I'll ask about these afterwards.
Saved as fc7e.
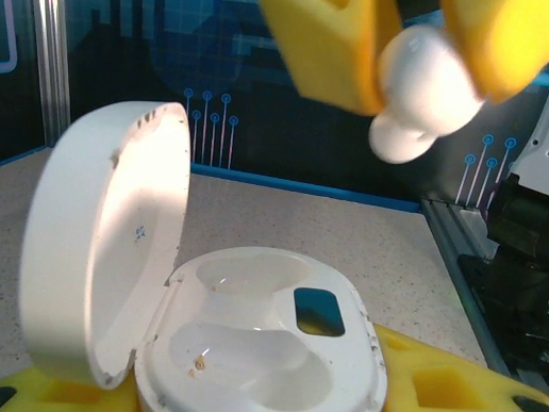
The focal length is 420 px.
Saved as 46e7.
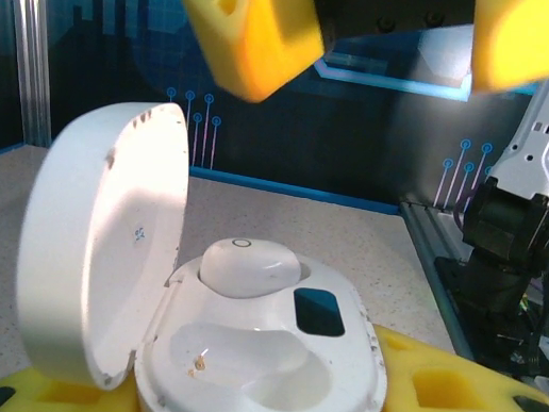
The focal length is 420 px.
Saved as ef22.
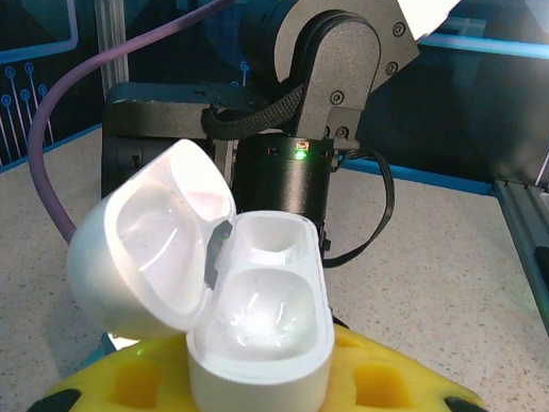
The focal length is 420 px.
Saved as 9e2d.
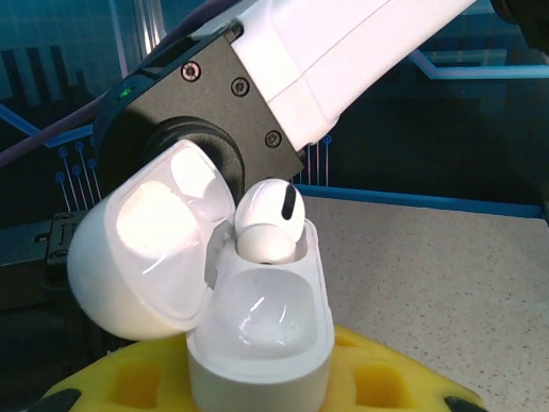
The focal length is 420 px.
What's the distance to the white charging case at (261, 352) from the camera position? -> 56 mm
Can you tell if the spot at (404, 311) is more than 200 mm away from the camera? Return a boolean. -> true
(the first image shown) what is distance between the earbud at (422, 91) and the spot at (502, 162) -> 758 mm
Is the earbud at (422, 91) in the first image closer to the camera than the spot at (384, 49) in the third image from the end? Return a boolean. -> true
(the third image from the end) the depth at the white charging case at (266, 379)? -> 60 mm
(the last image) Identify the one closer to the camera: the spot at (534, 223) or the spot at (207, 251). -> the spot at (207, 251)
